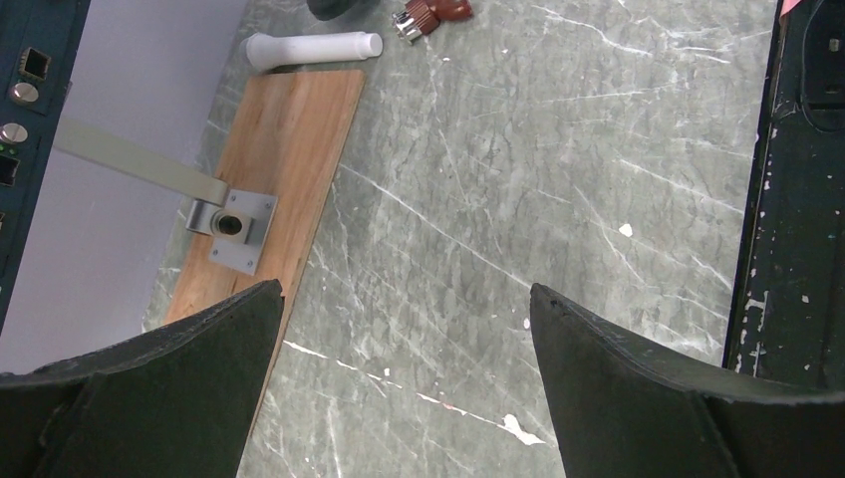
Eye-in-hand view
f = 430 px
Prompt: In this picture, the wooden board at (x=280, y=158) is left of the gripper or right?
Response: left

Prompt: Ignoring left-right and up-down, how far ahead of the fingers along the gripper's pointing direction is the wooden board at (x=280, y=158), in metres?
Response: approx. 0.343 metres

